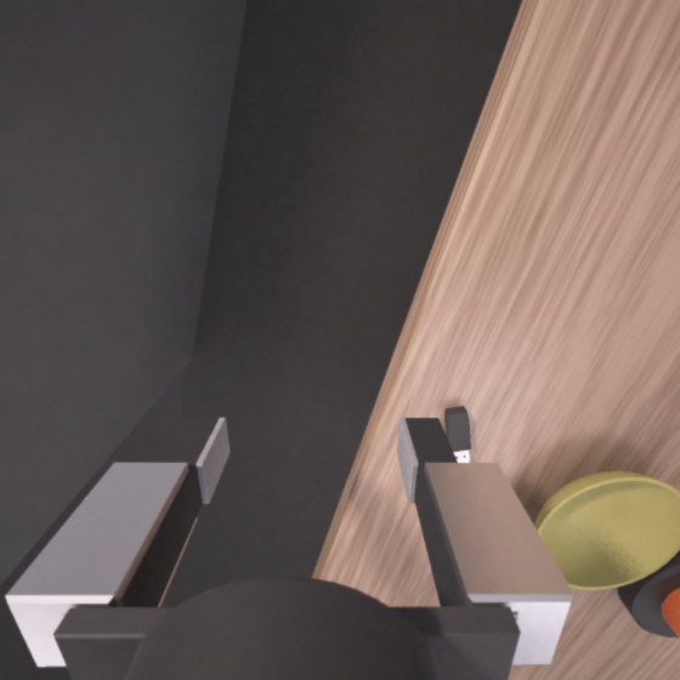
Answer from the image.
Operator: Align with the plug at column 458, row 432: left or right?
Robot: right
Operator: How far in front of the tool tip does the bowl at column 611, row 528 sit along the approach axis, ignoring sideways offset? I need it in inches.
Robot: 3
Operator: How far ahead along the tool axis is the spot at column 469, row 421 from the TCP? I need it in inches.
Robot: 3
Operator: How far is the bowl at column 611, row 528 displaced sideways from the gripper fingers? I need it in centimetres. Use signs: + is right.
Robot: 22
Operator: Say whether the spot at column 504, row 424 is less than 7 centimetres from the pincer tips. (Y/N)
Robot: N
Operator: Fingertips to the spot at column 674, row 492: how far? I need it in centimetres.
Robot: 25
